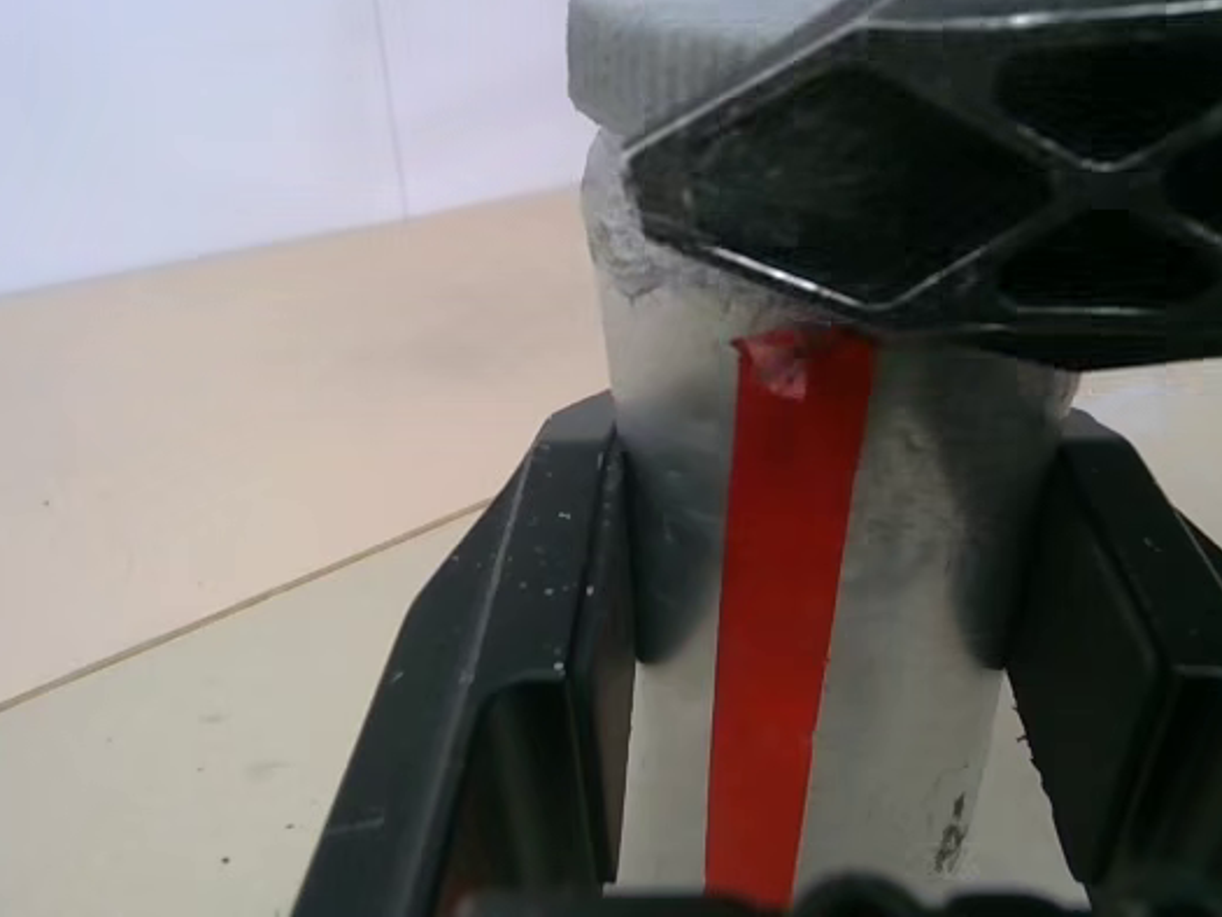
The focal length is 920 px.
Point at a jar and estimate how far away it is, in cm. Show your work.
Location: (787, 592)
Edges: (623, 441), (1062, 414)
Apparent size = √((1062 - 623)² + (441 - 414)²) = 440 px
Physical size ≈ 3.6 cm
Depth = focal length × physical size / apparent size = 920 × 3.6 / 440 = 7.5 cm
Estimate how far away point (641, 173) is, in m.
0.061
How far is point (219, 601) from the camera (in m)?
0.268
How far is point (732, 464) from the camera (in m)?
0.071
